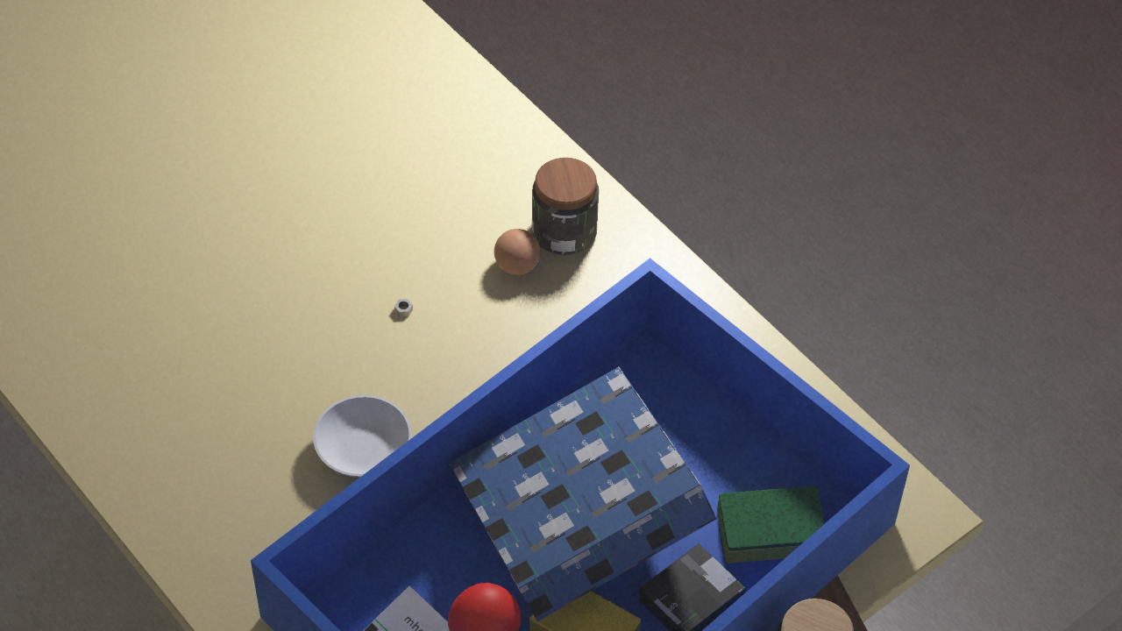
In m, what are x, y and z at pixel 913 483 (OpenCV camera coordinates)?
(0.406, 0.193, 2.599)

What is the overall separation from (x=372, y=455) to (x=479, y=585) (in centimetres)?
29.9

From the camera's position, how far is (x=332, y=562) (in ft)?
8.172

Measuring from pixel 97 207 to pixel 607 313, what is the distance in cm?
68.2

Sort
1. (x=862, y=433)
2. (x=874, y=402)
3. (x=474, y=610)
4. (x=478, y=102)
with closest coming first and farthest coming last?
(x=474, y=610), (x=862, y=433), (x=478, y=102), (x=874, y=402)

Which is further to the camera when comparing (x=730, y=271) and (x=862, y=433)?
(x=730, y=271)

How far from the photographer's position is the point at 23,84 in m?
2.953

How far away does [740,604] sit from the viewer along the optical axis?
7.740 ft

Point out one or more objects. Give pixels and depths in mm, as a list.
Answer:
- bowl [359, 433]: 2622 mm
- sponge [768, 521]: 2521 mm

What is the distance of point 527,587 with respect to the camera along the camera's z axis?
2366 mm

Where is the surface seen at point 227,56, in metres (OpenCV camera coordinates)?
(-0.442, -0.343, 2.990)

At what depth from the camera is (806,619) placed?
7.731 ft

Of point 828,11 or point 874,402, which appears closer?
point 874,402

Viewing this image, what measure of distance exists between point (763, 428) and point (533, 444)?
11.65 inches

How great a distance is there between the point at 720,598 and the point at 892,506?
22.3 centimetres

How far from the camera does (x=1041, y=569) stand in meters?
3.495

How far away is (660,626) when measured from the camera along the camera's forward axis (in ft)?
8.120

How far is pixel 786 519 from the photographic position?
2.523 meters
